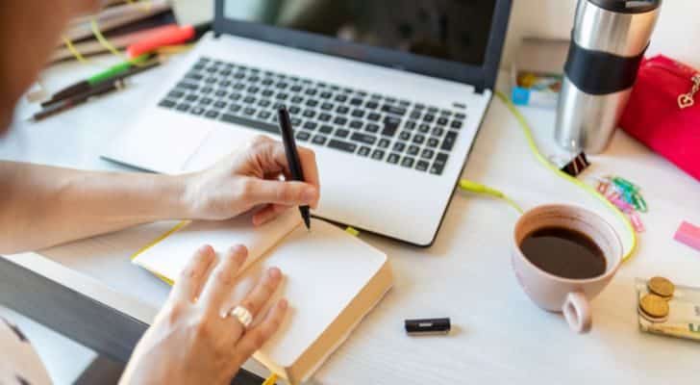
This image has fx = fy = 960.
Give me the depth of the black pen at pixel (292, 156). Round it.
roughly 95 centimetres
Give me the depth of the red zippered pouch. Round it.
roughly 104 centimetres
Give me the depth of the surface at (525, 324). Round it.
roughly 91 centimetres
